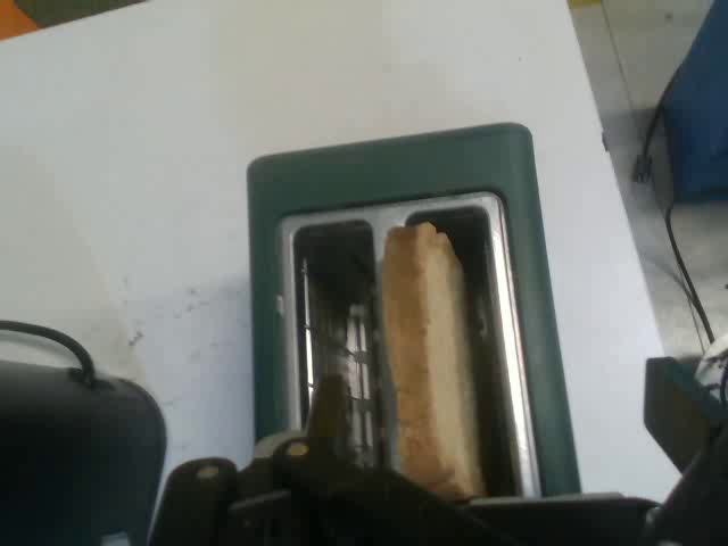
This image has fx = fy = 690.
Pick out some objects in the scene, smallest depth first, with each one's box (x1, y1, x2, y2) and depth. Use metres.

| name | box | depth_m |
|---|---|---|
| bread slice | [382, 223, 485, 499] | 0.228 |
| green toaster | [248, 124, 580, 497] | 0.296 |
| blue box | [663, 0, 728, 201] | 0.859 |

